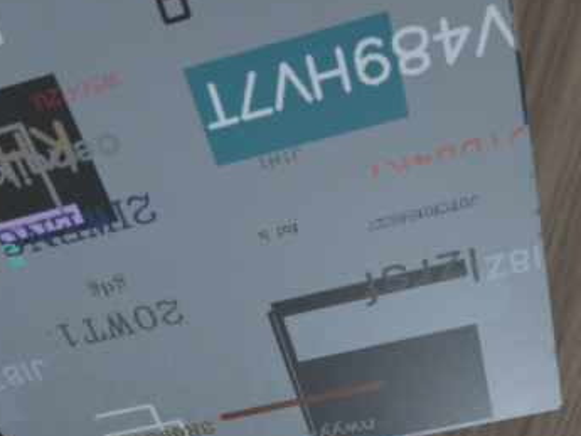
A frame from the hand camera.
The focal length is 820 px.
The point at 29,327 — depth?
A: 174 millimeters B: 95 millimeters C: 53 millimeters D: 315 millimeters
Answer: A
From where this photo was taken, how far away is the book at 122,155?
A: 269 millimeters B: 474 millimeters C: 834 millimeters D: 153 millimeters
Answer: D
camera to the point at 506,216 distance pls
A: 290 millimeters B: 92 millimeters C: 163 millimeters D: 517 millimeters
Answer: C
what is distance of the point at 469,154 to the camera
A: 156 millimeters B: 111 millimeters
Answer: A
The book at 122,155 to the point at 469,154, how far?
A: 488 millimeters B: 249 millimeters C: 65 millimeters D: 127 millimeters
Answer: C
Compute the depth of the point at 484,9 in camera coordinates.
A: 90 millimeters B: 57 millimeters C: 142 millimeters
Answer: C
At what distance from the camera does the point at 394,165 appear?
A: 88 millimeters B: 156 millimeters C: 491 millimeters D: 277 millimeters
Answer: B
